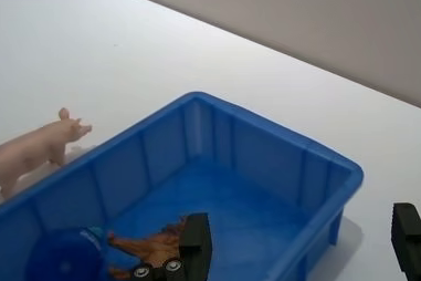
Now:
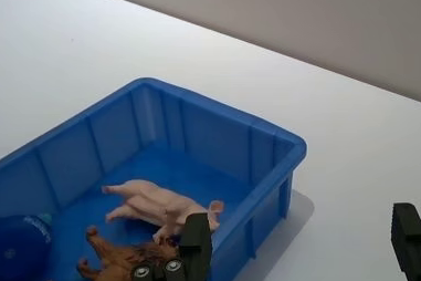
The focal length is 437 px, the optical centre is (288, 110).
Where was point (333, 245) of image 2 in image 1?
[383, 276]
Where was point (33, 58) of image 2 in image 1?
[81, 64]
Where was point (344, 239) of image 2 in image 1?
[394, 271]
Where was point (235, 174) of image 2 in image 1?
[283, 195]
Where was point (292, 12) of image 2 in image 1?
[340, 30]
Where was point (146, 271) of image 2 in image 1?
on the gripper
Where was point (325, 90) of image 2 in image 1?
[371, 110]
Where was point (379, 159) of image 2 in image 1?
out of view
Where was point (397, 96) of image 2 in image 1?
out of view
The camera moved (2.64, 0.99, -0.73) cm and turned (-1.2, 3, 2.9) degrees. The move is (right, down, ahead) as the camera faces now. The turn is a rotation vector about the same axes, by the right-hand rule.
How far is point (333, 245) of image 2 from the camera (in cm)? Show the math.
Match in image 1: (383, 276)
Lens distortion: small
With the camera's turn undone = (383, 276) rotated by (1.2, -3, -2.9) degrees = (367, 260)
Parallax in x = 367 - 333 = 34 px
Pixels from centre = 367 - 288 = 79 px
Depth = (focal length * move right - pixels from centre * move ahead) / parallax = (437 * 2.64 - 79 * (-0.73)) / 34 = (1153.68 - (-57.67)) / 34 = 1211.35 / 34 = 35.6 cm
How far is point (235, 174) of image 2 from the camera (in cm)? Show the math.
Match in image 1: (283, 195)
Lens distortion: small
With the camera's turn undone = (283, 195) rotated by (1.2, -3, -2.9) degrees = (264, 186)
Parallax in x = 264 - 235 = 29 px
Pixels from centre = 264 - 288 = -24 px
Depth = (focal length * move right - pixels from centre * move ahead) / parallax = (437 * 2.64 - (-24) * (-0.73)) / 29 = (1153.68 - 17.52) / 29 = 1136.16 / 29 = 39.2 cm
